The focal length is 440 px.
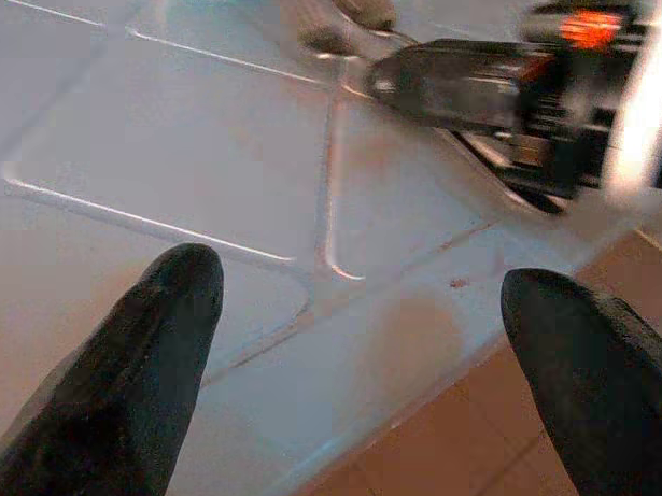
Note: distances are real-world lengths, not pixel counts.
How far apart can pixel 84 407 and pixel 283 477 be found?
0.058 meters

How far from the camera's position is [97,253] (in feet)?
0.424

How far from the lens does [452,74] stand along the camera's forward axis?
0.511ft

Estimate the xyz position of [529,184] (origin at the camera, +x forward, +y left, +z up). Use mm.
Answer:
(154, -70, 22)

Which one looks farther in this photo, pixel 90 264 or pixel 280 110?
pixel 280 110

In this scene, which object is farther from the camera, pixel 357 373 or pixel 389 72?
pixel 389 72

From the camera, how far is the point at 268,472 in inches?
3.92

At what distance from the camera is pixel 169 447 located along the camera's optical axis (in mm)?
72

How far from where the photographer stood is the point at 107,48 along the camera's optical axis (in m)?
0.200

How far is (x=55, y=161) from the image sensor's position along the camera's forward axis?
151 millimetres

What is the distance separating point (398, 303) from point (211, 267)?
62 millimetres

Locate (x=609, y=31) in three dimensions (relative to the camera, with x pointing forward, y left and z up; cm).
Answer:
(12.1, -7.8, 6.1)

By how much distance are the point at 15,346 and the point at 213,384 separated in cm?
4.9

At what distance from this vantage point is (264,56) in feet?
0.702

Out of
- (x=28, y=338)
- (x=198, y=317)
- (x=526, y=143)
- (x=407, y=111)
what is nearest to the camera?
(x=198, y=317)

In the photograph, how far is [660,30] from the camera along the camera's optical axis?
110 mm

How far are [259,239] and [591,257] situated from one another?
119mm

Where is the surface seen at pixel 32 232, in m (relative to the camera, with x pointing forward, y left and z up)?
(0.131, 0.089, 0.004)

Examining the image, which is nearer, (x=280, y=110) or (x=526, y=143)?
(x=526, y=143)

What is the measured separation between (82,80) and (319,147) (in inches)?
4.08

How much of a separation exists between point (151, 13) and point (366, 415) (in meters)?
0.226

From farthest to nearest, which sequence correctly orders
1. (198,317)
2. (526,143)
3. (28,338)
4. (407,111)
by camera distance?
(407,111)
(526,143)
(28,338)
(198,317)

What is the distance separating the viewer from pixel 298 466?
0.102 metres
